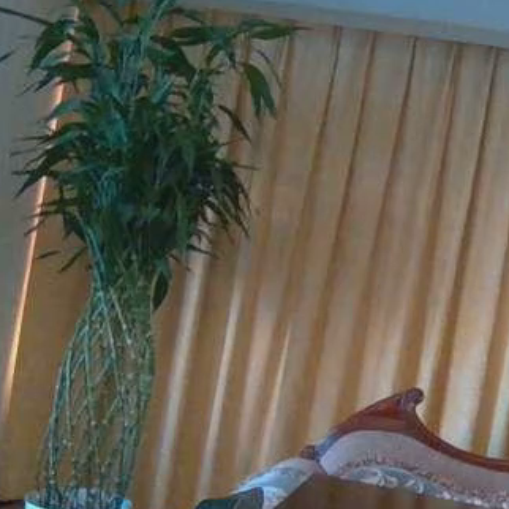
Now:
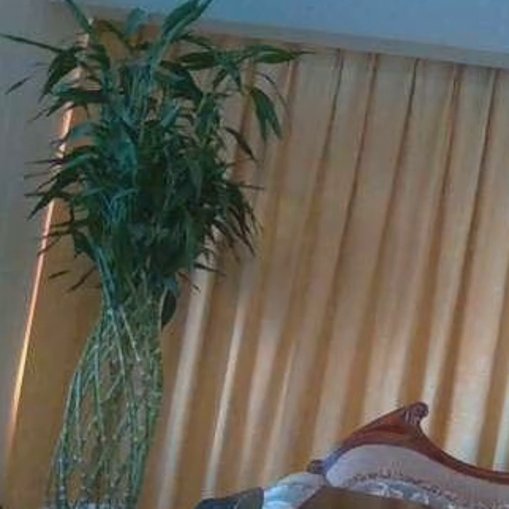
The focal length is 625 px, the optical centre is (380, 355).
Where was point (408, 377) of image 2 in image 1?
[404, 362]
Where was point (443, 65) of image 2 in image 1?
[443, 44]
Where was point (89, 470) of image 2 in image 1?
[79, 454]
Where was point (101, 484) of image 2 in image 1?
[92, 469]
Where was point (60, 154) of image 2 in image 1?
[48, 130]
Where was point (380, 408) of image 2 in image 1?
[375, 394]
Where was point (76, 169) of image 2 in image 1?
[65, 147]
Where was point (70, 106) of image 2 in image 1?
[58, 82]
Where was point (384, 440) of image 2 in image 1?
[380, 425]
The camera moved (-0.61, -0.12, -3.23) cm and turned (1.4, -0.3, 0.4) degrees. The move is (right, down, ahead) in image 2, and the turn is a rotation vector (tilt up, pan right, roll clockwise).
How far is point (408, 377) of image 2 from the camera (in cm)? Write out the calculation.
In image 1: (404, 362)
Lens distortion: small
With the camera's turn undone = (404, 362) rotated by (-1.4, 0.3, -0.4) degrees = (407, 377)
Parallax in x = 407 − 408 = -1 px, too small to triangulate
Estimated depth ≈ 268.9 cm
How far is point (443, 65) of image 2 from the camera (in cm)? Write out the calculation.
In image 1: (443, 44)
Lens distortion: small
With the camera's turn undone = (443, 44) rotated by (-1.4, 0.3, -0.4) degrees = (443, 62)
Parallax in y = 62 − 65 = -3 px, too small to triangulate
Estimated depth ≈ 271.2 cm
